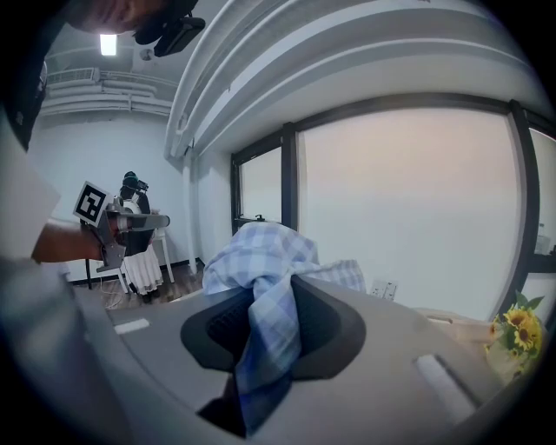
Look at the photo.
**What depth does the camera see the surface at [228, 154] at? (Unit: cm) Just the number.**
147.4

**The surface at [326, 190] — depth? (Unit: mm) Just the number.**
869

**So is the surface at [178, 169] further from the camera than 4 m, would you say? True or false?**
false

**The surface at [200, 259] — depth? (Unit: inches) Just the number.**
86.4

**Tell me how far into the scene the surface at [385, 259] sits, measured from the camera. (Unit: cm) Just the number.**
63.8

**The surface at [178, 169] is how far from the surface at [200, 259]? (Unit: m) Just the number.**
1.640

